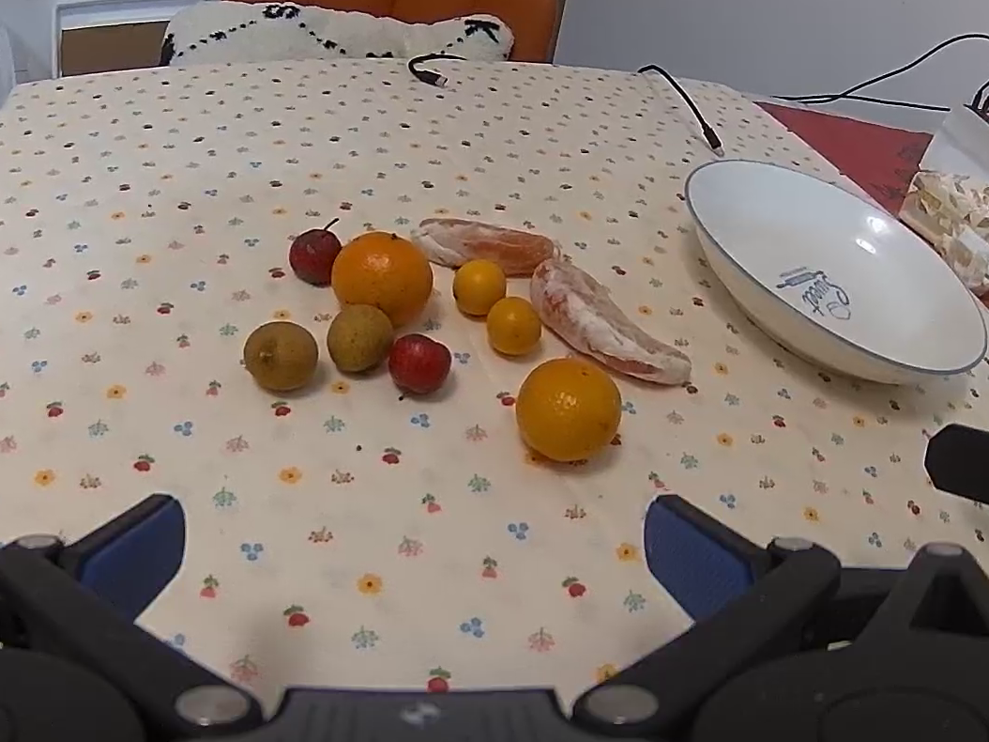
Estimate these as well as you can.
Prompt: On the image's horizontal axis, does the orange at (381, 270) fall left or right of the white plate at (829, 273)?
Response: left

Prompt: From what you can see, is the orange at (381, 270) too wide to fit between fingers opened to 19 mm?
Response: yes

